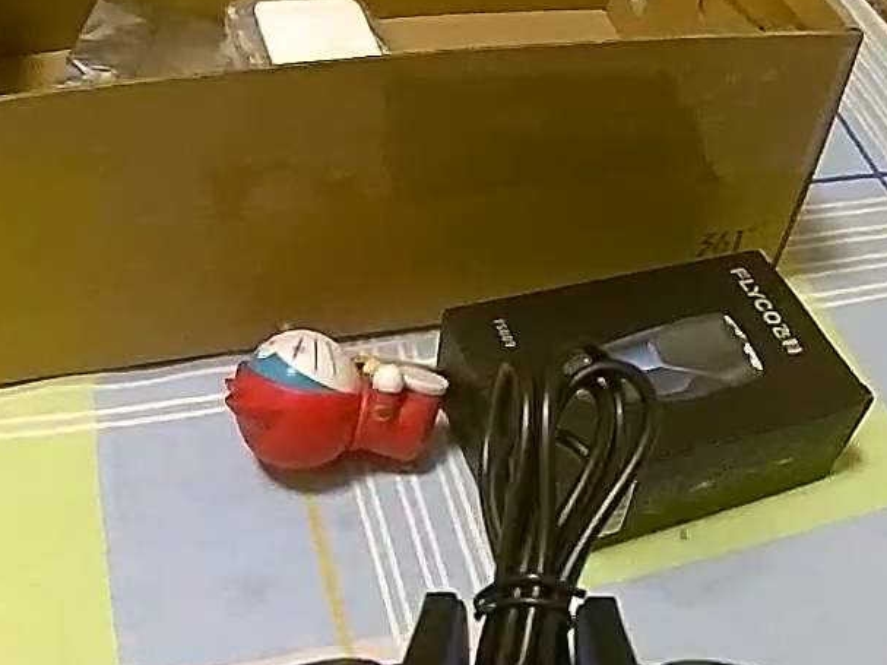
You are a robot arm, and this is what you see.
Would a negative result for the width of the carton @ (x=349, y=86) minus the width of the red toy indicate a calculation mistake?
yes
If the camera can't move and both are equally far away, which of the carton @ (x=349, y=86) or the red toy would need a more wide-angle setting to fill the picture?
the carton
